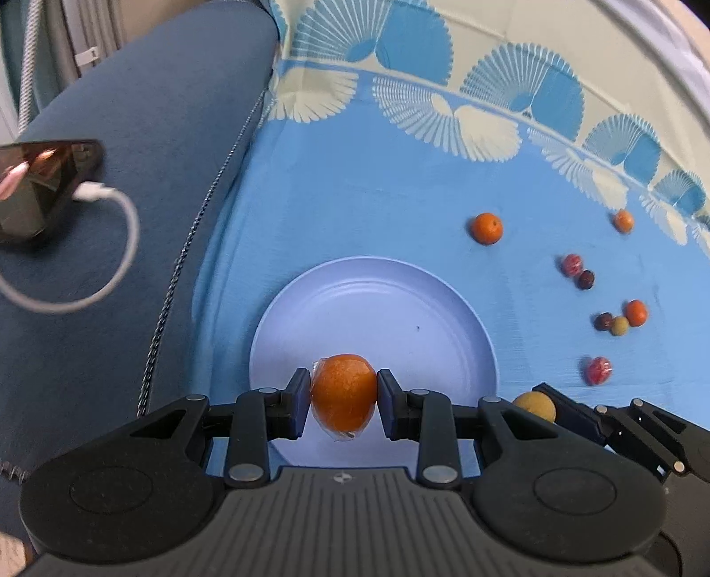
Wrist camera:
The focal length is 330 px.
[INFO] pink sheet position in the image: not found
[INFO] blue cloth pixel: (x=377, y=213)
